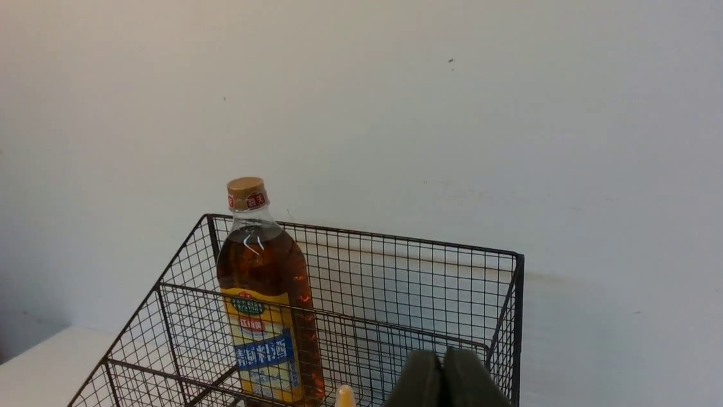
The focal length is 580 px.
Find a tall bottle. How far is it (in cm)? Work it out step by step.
Location: (261, 261)
Opposite edges: (225, 303), (309, 288)
Apparent span = √((309 - 225)² + (303 - 288)²) = 85 px
Real span ≈ 8.2 cm
Depth = focal length · real span / apparent span = 580 · 8.2 / 85 = 56.0 cm
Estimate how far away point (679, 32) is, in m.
0.45
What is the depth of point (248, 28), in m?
0.60
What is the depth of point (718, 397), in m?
0.56
